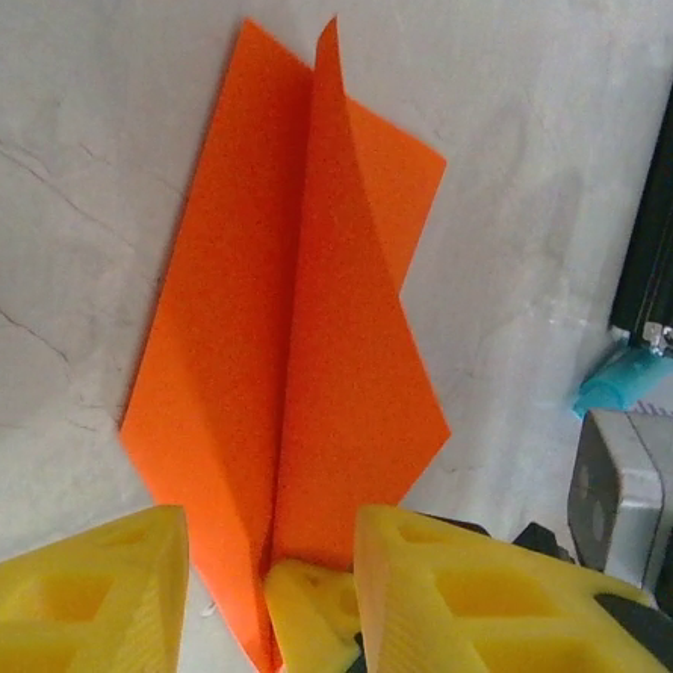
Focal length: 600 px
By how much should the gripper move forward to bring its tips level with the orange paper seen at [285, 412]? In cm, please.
7.2cm
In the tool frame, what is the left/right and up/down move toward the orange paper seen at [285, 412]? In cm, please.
right by 0.5cm; down by 2.8cm
